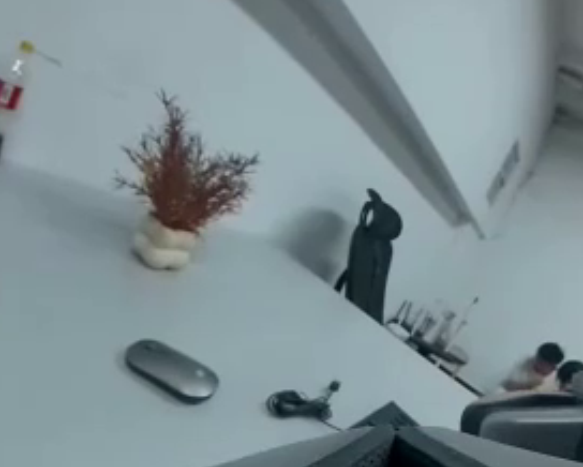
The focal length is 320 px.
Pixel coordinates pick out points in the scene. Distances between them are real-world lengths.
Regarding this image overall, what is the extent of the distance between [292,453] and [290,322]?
0.56 meters

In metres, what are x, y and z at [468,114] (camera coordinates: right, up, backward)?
(0.860, 0.634, -1.445)

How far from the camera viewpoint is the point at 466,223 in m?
2.49

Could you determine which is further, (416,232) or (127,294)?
(416,232)

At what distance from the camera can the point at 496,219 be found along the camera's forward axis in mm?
2650

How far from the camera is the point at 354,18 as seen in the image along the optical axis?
81.5cm

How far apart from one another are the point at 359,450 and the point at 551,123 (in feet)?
12.79

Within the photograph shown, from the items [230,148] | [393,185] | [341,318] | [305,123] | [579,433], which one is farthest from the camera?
[393,185]

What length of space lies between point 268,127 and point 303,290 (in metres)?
0.51

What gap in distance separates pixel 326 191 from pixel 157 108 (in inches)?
28.39

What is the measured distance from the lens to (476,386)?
8.031 ft

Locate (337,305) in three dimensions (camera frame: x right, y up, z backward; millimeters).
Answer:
(126, -203, -897)

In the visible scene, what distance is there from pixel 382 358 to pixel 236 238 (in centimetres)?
58.1

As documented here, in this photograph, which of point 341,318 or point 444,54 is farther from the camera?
point 444,54

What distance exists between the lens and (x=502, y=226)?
9.017ft

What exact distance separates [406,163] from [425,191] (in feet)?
1.18

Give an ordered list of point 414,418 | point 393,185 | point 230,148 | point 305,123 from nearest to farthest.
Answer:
point 414,418 < point 230,148 < point 305,123 < point 393,185

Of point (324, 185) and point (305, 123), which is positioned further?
point (324, 185)

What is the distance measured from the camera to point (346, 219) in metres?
1.48

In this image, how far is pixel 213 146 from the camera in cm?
93.5

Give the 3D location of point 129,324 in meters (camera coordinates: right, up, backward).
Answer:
(-0.206, -0.108, -0.398)

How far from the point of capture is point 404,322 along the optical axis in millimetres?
2472

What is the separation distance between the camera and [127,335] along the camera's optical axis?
14.80 inches
